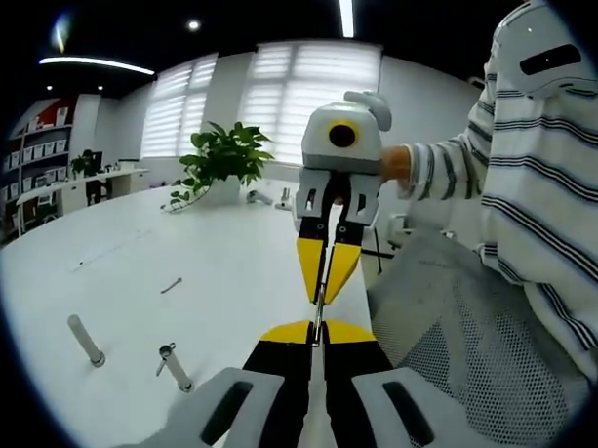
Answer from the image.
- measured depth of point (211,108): 251 centimetres
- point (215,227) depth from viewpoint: 57 centimetres
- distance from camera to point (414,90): 179 centimetres
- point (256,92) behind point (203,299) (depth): 204 centimetres
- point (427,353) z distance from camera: 18 centimetres
